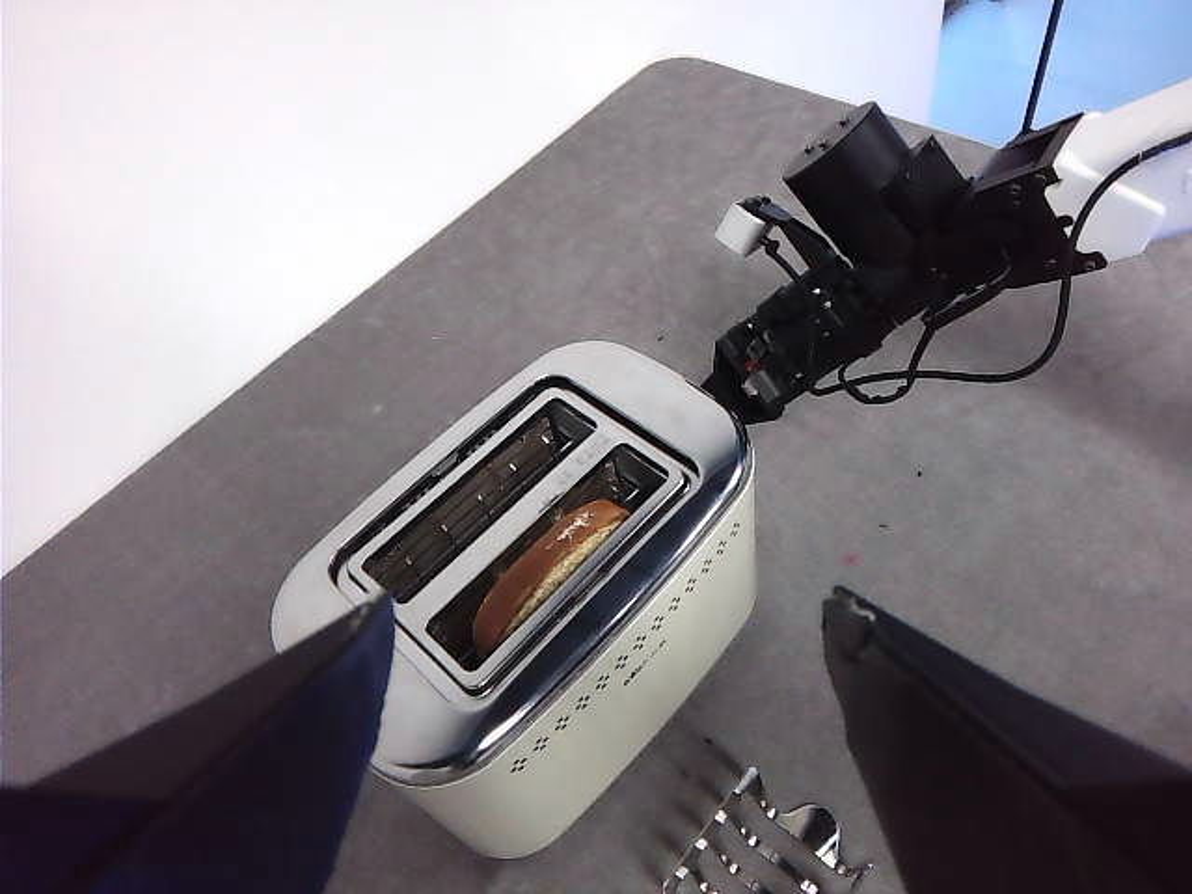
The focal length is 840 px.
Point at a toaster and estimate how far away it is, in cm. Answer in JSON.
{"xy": [542, 617], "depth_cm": 39.3}
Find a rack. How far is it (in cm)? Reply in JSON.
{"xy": [764, 848], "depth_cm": 48.7}
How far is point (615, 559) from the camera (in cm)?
40.7
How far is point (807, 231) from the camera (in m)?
0.55
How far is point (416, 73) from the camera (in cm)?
76.5
